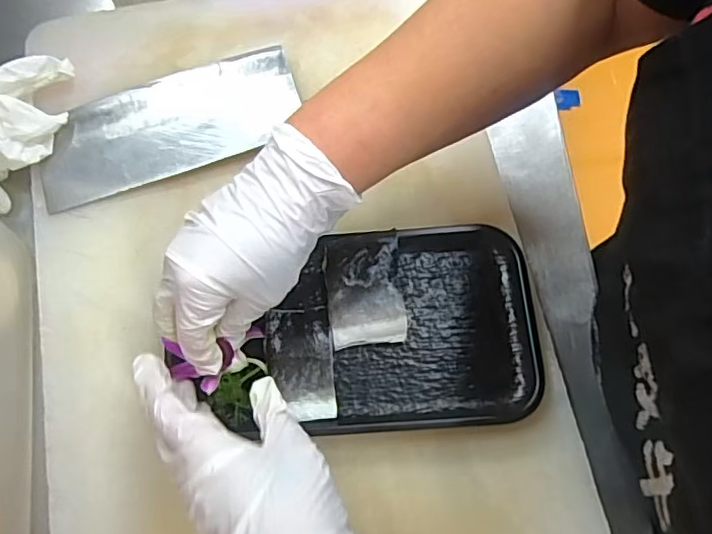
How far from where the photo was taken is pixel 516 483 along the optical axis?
0.376 m

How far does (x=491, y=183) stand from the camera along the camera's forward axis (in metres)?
0.422

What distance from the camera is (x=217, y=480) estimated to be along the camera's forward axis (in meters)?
0.269

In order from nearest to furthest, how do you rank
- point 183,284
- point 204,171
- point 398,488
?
1. point 183,284
2. point 398,488
3. point 204,171

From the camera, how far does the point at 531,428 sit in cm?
38.4

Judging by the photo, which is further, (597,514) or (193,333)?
(597,514)

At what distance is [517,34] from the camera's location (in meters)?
0.297

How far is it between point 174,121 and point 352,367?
0.746ft

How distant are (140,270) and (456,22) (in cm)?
26.5

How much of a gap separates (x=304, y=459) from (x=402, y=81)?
195 millimetres

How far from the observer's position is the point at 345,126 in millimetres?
298

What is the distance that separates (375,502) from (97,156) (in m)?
0.316

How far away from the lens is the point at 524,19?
29.5 cm

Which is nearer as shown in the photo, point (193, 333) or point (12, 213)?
point (193, 333)

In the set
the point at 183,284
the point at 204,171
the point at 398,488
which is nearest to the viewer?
the point at 183,284

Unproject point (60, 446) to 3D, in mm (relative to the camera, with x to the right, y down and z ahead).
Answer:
(-195, 118, 370)

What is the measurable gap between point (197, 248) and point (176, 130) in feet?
0.544

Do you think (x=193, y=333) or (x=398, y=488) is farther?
(x=398, y=488)

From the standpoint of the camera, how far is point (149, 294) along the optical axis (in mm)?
406

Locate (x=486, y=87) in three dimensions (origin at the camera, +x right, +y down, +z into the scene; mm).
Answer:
(67, -93, 308)

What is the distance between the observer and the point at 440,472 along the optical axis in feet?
1.237

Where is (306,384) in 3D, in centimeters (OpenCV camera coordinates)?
(-3.1, 7.4, 36.5)

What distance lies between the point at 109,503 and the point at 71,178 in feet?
0.765
